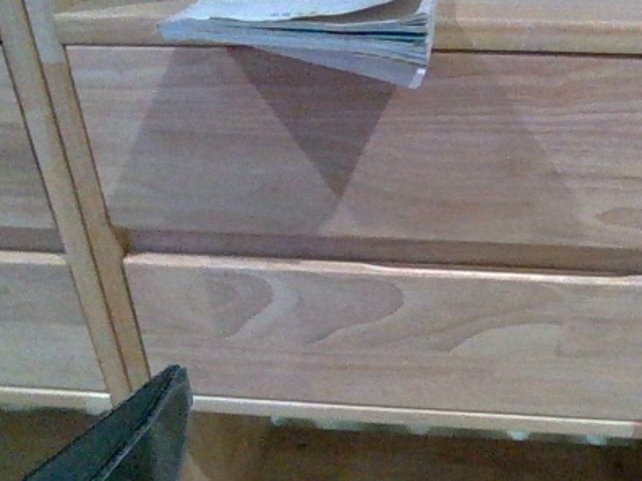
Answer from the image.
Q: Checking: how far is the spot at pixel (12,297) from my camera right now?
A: It's 537 mm away.
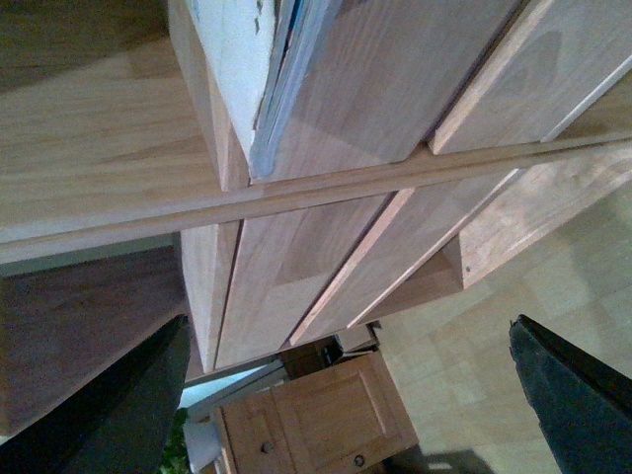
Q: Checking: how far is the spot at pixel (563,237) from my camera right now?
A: It's 834 mm away.
